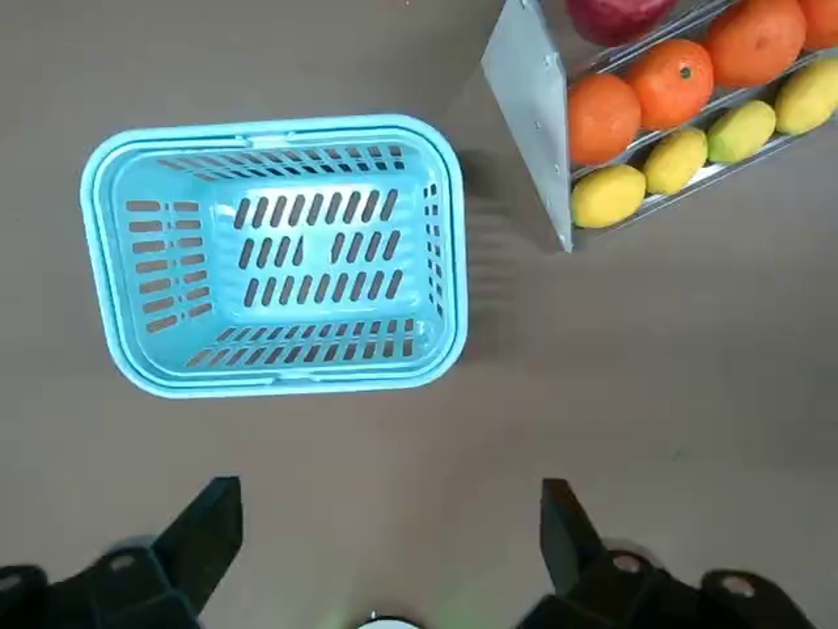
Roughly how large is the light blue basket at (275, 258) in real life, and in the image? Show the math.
Actual size ≈ 31.9 cm
Opposite edges: (93, 268), (464, 247)
Size in the image = √((464 - 93)² + (268 - 247)²) = 372 px
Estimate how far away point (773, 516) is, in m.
0.68
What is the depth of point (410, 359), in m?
0.48
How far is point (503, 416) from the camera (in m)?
0.65
